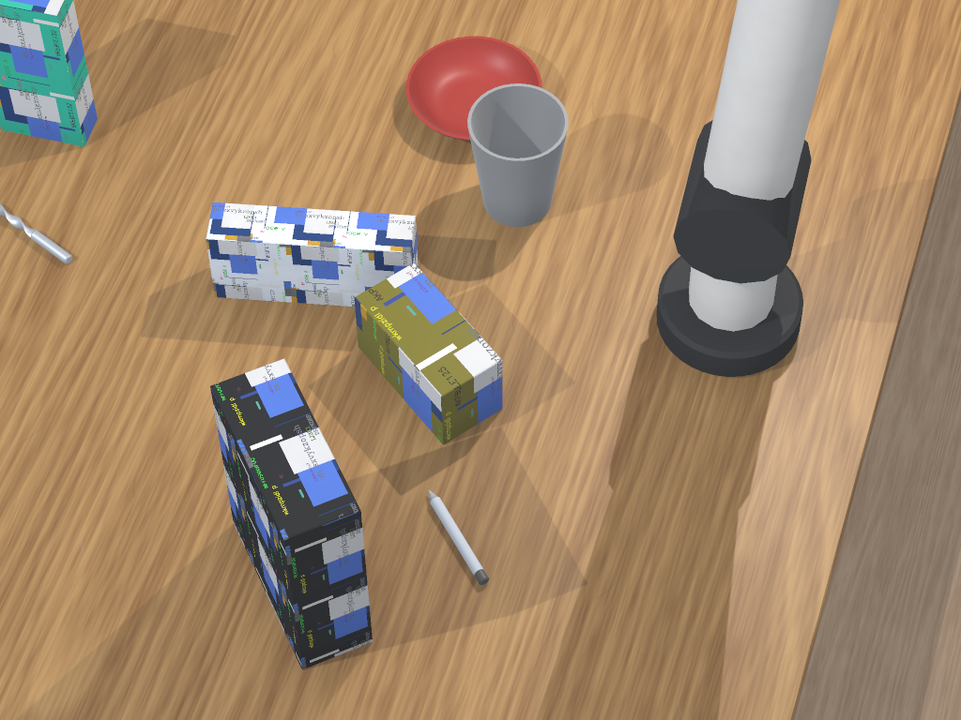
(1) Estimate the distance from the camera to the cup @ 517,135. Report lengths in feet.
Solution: 7.5
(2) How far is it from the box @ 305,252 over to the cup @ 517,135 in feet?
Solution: 0.8
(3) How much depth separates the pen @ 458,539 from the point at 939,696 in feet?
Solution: 2.5
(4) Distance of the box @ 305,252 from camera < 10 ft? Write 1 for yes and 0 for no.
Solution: 1
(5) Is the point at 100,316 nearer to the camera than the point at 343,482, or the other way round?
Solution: point at 343,482
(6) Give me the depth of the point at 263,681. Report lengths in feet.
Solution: 6.7
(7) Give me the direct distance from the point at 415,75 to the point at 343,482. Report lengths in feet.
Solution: 1.9
